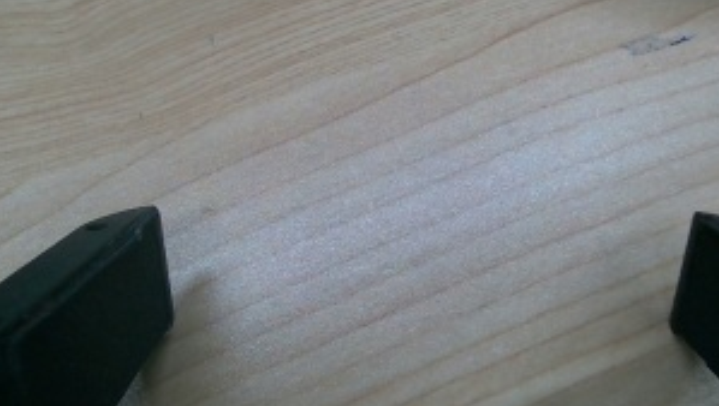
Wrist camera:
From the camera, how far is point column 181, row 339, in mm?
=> 100
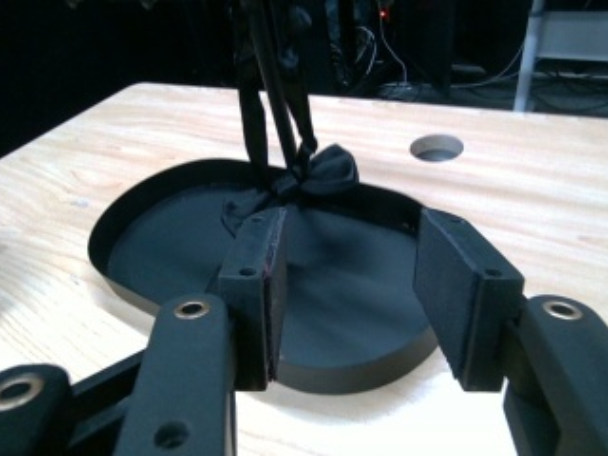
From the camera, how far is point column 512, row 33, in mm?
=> 1645
